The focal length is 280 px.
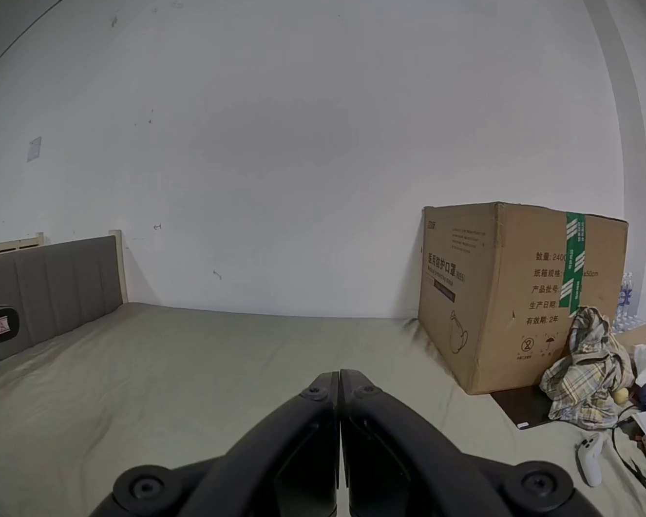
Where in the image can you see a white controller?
(590,460)

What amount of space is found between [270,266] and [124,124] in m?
1.17

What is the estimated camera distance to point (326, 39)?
1.04m

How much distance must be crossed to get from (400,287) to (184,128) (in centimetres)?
127.6

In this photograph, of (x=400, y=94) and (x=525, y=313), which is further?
(x=400, y=94)

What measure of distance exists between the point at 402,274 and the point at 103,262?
145.2 cm

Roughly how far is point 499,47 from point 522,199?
2.717 feet

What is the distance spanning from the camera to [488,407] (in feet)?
1.77

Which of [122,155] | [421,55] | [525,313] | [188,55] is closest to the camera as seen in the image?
[525,313]

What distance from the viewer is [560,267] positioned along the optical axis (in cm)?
53.0

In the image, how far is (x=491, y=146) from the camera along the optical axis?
105.6cm

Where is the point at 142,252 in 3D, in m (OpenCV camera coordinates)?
(-0.951, -0.029, 1.266)

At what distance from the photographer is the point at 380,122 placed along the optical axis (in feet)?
3.57

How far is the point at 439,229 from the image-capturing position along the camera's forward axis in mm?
950

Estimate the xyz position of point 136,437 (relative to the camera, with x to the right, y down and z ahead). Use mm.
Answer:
(-404, 377, 421)

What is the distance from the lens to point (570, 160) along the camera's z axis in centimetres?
101.4

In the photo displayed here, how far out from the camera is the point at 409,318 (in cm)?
117.8

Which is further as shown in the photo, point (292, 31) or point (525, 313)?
point (292, 31)
